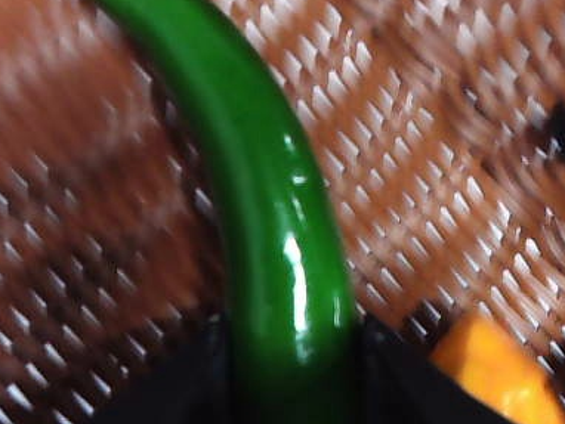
How far is the spot at (352, 16) from me, looking through this camera? A rough figure will do. Use a full sentence.
=> The spot at (352, 16) lies at roughly 181 mm from the camera.
From the viewpoint of this shot, is the corn at (500, 387) under 300 mm away?
=> yes
Of the spot at (246, 83) and the spot at (456, 40), which one is farther from the camera? Use a full sentence.
=> In terms of distance to the camera, between the spot at (456, 40) and the spot at (246, 83) the larger belongs to the spot at (456, 40).
From this vantage point, how far off is the green cucumber at (253, 189)? A rough figure will do. Use a full sentence.
=> The camera sees the green cucumber at (253, 189) at a depth of 127 mm.
i need the depth for the spot at (154, 312)
A rough figure will do. Use a full sentence.
=> The spot at (154, 312) lies at roughly 178 mm from the camera.
Judging from the image, how far is the green cucumber at (253, 189) from the corn at (500, 387)? A rough figure will do. Use a full sentence.
=> The corn at (500, 387) lies at a distance from the green cucumber at (253, 189) of about 83 mm.
What's the camera depth reading for the spot at (95, 256)? A rough figure will do. Use a full sentence.
=> The distance between the camera and the spot at (95, 256) comes out to 174 mm.
In the actual world, the spot at (95, 256) is how far from the spot at (89, 220)? A rough figure will do. Use a full sentence.
=> The segment joining the spot at (95, 256) and the spot at (89, 220) has a length of 9 mm.
